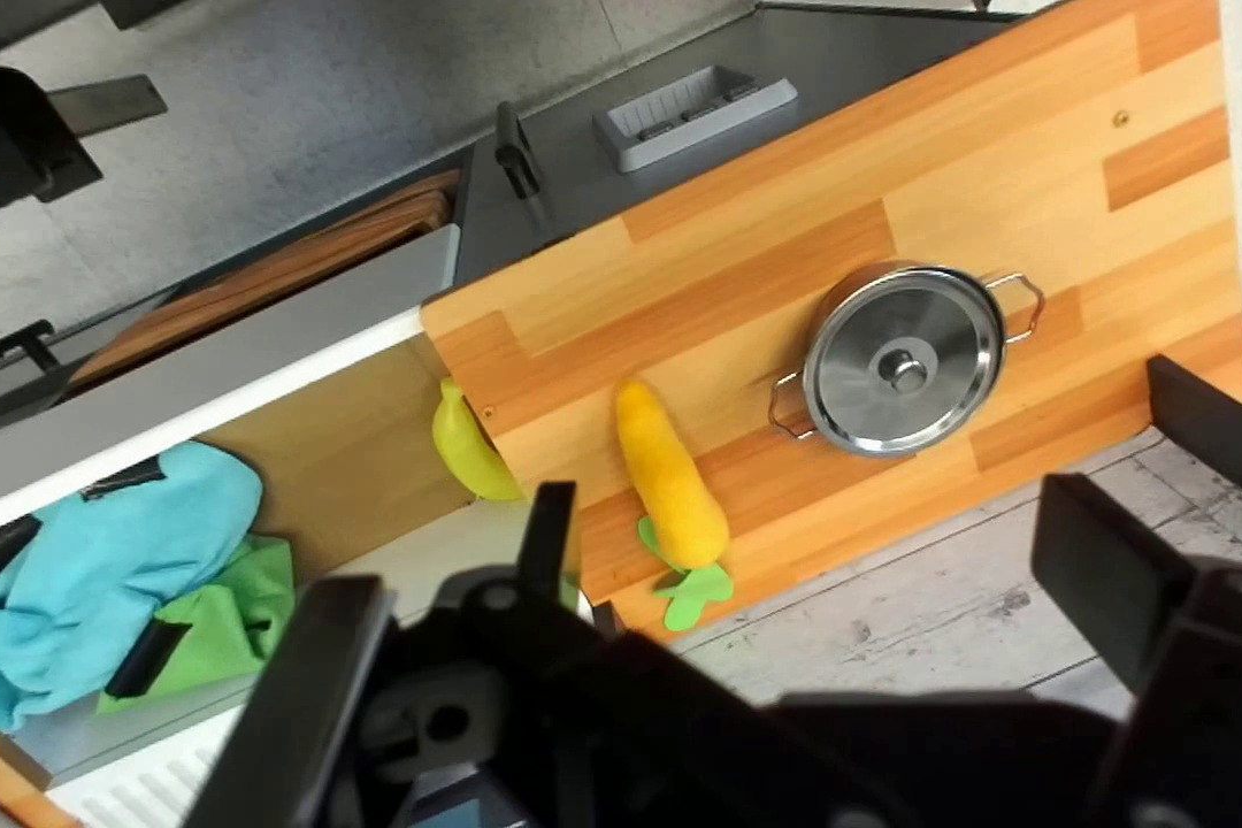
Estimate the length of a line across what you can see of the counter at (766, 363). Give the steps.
Real size ≈ 39.1 cm
Edges: (510, 473), (1230, 167)
Size in the image = sqrt((1230 - 510)^2 + (473 - 167)^2) = 782 px
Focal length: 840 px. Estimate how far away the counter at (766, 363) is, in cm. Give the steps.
Depth = focal length * real size / size in the image = 840 * 39.1 / 782 = 42.0 cm
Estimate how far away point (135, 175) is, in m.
0.865
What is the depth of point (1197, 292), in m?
0.446
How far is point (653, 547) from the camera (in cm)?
44.7
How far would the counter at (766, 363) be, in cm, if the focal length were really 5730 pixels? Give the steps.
Depth = focal length * real size / size in the image = 5730 * 39.1 / 782 = 286.5 cm
